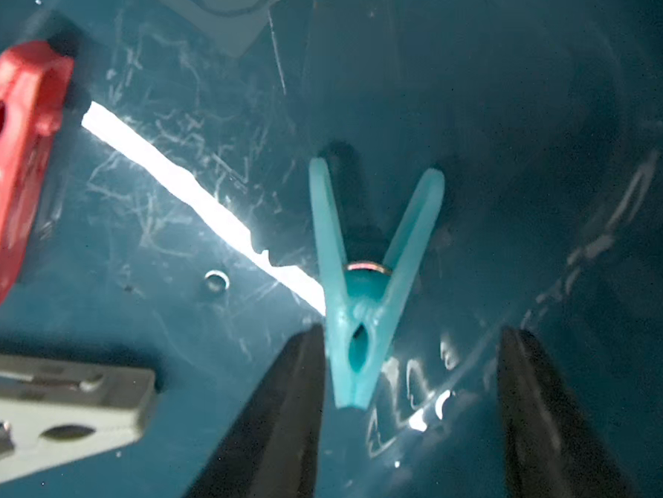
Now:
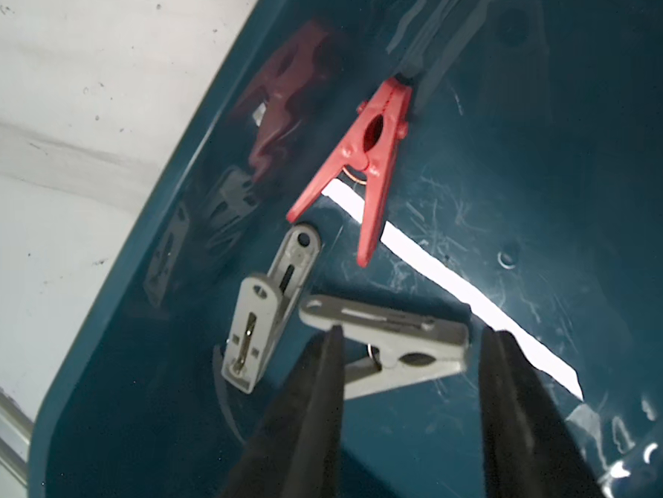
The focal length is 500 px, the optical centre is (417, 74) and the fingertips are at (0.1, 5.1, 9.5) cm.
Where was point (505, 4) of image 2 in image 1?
out of view
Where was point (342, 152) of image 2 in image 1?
out of view
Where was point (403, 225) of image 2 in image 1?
[64, 248]
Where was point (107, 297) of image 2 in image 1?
out of view
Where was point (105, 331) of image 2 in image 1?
out of view
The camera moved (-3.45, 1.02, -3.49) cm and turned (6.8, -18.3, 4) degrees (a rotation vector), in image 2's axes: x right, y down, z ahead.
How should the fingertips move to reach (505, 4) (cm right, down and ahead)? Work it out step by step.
Same point in image 1: out of view, so can't triangulate
Depth by eye: about 15.0 cm
Right of the camera = (x - centre x) * depth / focal length = (505 - 417) * 15.0 / 500 = 2.6 cm
Down from the camera = (y - centre y) * depth / focal length = (4 - 74) * 15.0 / 500 = -2.1 cm
From the fingertips = (right, down, depth) - fingertips = (2.6, -2.1, 15.0) - (0.1, 5.1, 9.5) = (2.5, -7.2, 5.5) cm
Between the fingers? no
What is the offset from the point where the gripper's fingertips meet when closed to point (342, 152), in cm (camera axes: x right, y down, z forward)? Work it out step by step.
Same point in image 1: out of view, so can't triangulate
Depth by eye: about 15.9 cm
Right of the camera: about -2.4 cm
Down from the camera: about 2.3 cm
From the fingertips = (right, down, depth) - fingertips = (-2.4, 2.3, 15.9) - (0.1, 5.1, 9.5) = (-2.5, -2.8, 6.4) cm
Between the fingers? no
